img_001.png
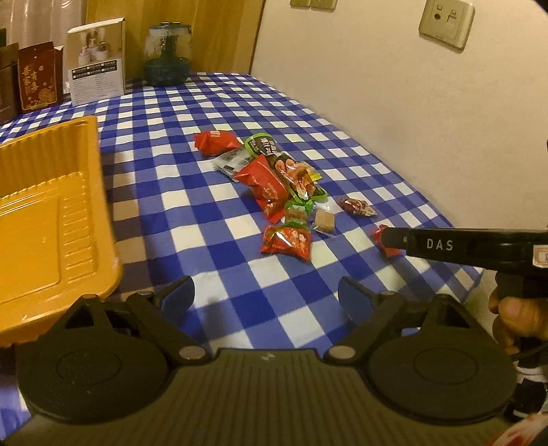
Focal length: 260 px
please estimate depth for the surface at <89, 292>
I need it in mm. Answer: It's about 104 millimetres away.
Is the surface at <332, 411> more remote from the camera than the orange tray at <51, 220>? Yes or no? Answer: No.
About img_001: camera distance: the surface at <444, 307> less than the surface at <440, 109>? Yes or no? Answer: Yes.
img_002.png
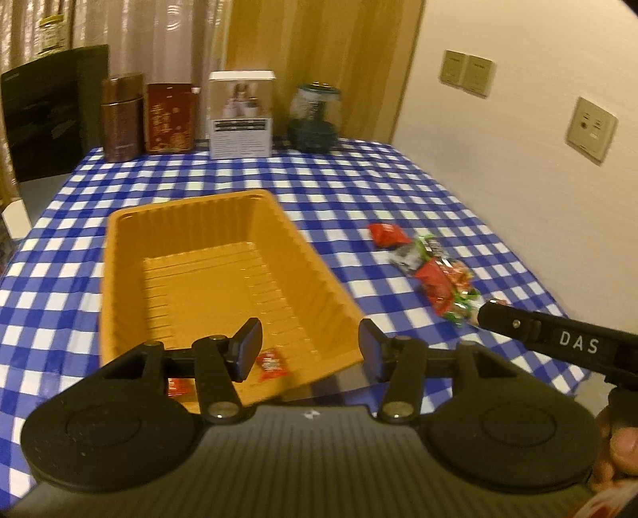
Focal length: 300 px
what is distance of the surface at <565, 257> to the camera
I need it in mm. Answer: Its depth is about 373 millimetres.
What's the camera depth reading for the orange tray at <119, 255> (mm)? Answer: Maybe 272 millimetres.
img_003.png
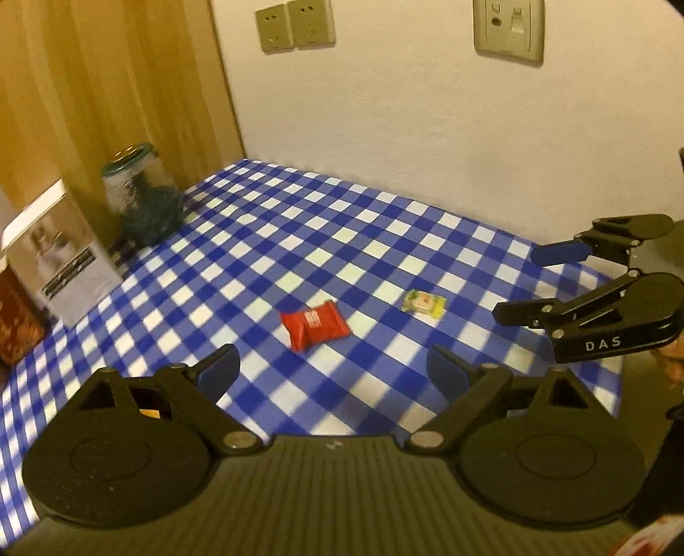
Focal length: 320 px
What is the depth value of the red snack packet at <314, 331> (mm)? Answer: I'd say 318 millimetres.
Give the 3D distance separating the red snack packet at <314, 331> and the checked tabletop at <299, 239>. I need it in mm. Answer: Close to 183 millimetres.
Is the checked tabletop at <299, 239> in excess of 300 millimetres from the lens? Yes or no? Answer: Yes.
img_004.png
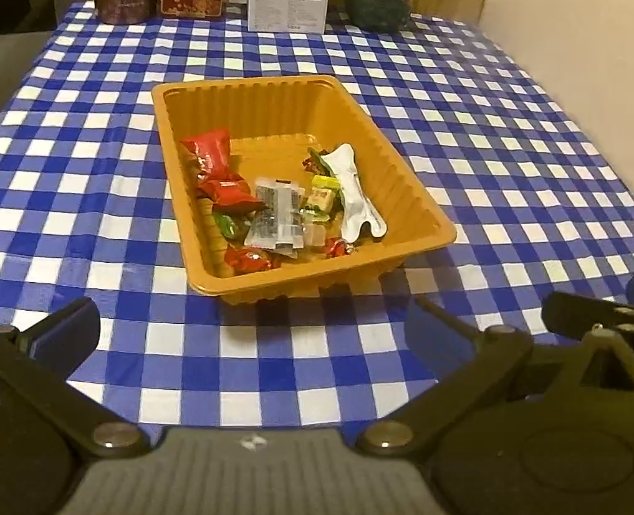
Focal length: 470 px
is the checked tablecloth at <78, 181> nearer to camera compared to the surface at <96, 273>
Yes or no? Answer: No.
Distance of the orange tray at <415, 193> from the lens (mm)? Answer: 400 millimetres, roughly.
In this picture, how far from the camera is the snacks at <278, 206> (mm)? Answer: Approximately 415 millimetres.
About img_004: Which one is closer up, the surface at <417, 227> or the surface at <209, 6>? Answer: The surface at <417, 227>, I think.
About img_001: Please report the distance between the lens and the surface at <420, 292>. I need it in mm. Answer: Estimated at 219 millimetres.
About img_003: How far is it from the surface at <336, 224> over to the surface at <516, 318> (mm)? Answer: Around 326 millimetres, point to point.
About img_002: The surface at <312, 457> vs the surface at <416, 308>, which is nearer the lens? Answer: That would be the surface at <312, 457>.
